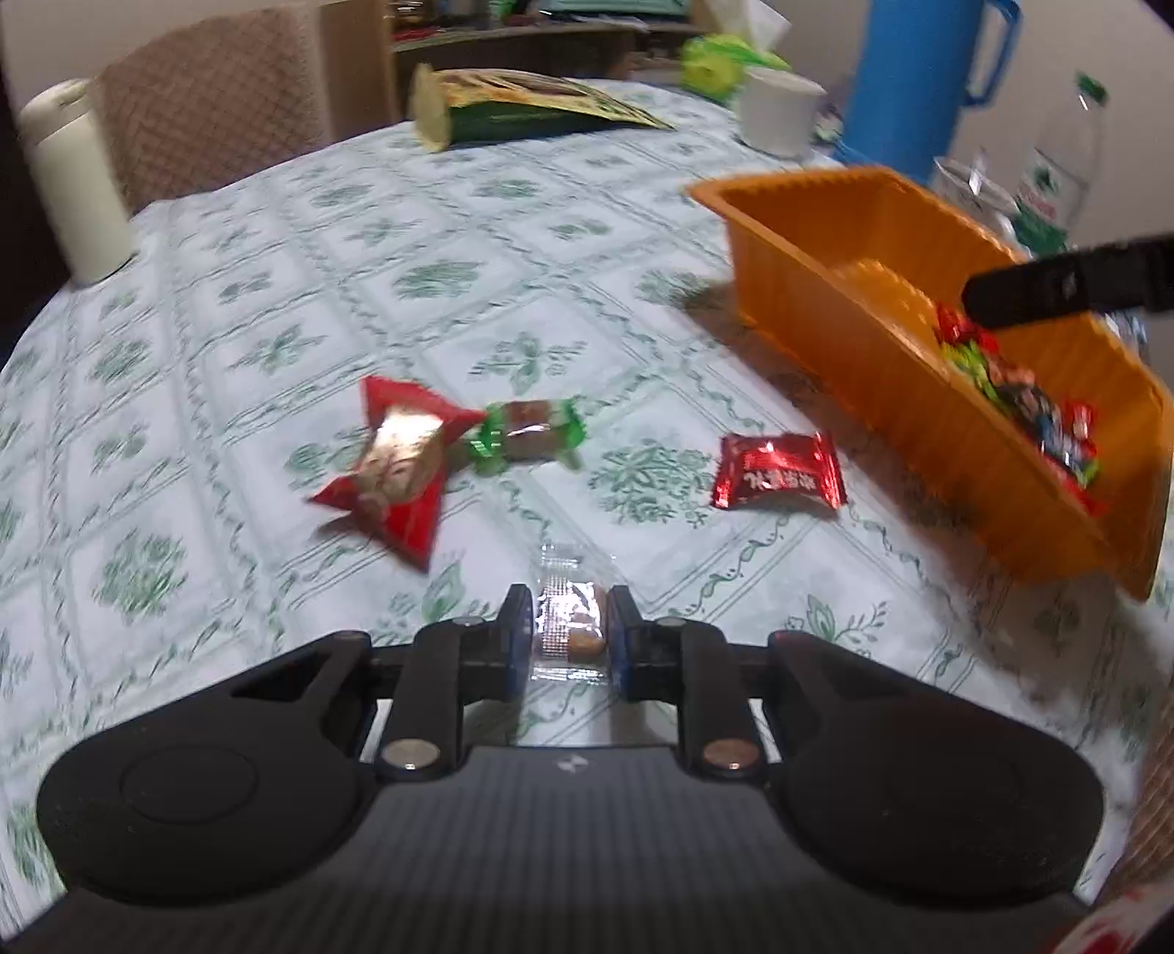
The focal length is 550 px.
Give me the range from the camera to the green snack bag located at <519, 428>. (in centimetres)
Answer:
20.3 centimetres
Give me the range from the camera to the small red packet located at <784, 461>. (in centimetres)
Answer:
19.6 centimetres
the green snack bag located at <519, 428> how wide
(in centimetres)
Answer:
2.4 centimetres
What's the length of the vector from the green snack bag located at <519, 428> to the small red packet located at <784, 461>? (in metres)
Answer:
0.101 metres
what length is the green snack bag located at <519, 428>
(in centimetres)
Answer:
4.3 centimetres
